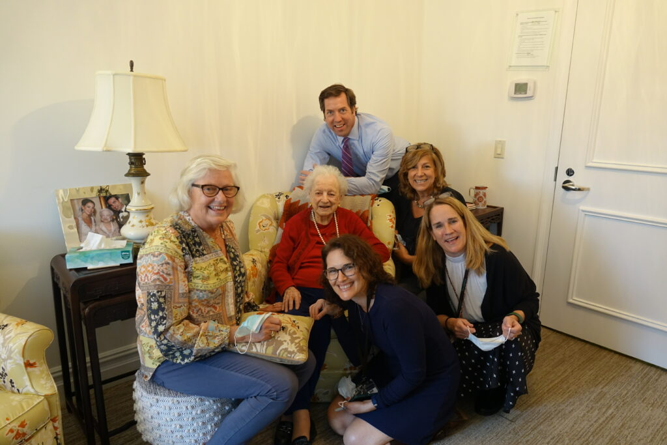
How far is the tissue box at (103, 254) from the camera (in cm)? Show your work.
Edge pixels: (65, 261), (133, 251)
Physical span: about 26.4 cm
Span in the image = sqrt((133 - 65)^2 + (261 - 251)^2) = 69 px
Focal length: about 470 px
Depth = focal length * physical span / span in the image = 470 * 26.4 / 69 = 179.8 cm
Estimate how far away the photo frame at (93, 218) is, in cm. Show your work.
Edge pixels: (55, 193), (132, 193)
Physical span: about 33.8 cm
Span in the image = 132 - 55 = 77 px
Depth = focal length * physical span / span in the image = 470 * 33.8 / 77 = 206.3 cm
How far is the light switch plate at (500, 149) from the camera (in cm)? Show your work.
Edge pixels: (500, 139), (498, 158)
Physical span: about 12.4 cm
Span in the image = sqrt((500 - 498)^2 + (158 - 139)^2) = 19 px
Depth = focal length * physical span / span in the image = 470 * 12.4 / 19 = 306.7 cm
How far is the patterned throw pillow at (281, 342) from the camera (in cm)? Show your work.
Edge pixels: (229, 346), (308, 357)
Physical span: about 28.5 cm
Span in the image = sqrt((308 - 229)^2 + (357 - 346)^2) = 80 px
Depth = focal length * physical span / span in the image = 470 * 28.5 / 80 = 167.4 cm
